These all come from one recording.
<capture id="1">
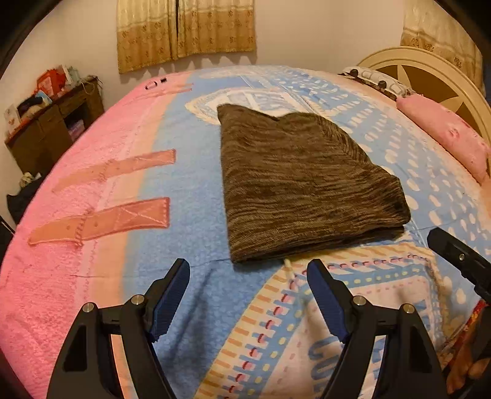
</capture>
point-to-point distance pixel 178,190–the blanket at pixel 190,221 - 5.2 centimetres
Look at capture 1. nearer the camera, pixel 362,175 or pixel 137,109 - pixel 362,175
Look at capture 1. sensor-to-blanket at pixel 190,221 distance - 19.0 centimetres
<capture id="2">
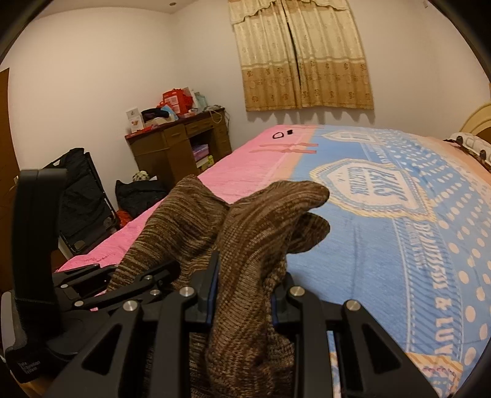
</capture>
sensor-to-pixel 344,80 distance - 139.3 centimetres
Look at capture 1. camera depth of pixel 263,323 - 13.1 centimetres
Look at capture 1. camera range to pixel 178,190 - 21.9 centimetres
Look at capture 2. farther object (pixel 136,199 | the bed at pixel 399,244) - pixel 136,199
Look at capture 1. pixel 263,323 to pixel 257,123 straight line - 24.7 centimetres
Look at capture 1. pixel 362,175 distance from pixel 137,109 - 59.6 centimetres
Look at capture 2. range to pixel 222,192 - 48.0 centimetres
